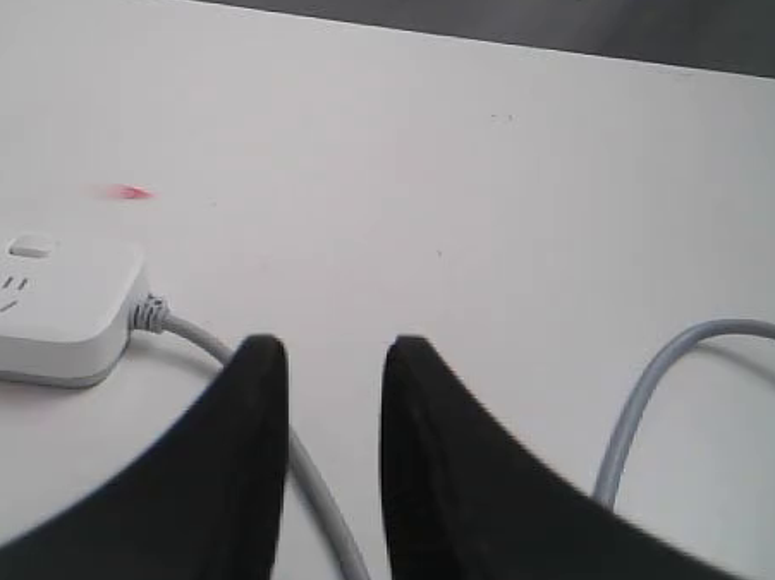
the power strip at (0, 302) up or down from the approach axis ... Down.
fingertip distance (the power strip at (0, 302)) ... 26.6 cm.
